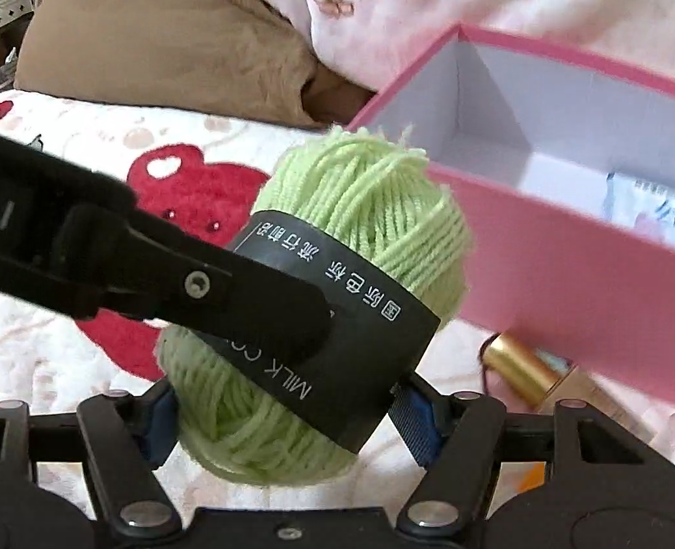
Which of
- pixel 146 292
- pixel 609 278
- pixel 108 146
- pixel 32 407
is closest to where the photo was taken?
pixel 146 292

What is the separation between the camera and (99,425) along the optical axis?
0.079 m

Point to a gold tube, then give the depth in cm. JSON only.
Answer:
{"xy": [523, 361], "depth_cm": 25.4}

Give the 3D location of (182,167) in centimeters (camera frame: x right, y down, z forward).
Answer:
(-14.4, -10.1, 43.0)

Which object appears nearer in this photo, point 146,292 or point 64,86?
point 146,292

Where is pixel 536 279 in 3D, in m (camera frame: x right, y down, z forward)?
(0.104, 0.003, 0.238)

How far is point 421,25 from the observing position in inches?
14.52

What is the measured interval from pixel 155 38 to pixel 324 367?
518 millimetres

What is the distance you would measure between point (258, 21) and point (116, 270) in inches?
17.43

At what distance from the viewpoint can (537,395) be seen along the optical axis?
0.244 meters

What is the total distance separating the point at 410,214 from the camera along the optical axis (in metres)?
0.126

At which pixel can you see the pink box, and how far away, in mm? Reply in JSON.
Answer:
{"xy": [620, 282], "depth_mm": 206}

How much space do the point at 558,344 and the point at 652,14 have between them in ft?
0.900

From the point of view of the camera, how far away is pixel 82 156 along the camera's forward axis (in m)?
0.465

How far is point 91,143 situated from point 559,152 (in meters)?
0.484

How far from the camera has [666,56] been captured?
0.295 metres

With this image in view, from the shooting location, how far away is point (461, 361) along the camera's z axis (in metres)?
0.278

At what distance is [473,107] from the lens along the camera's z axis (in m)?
0.399

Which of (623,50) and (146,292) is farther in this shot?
(623,50)
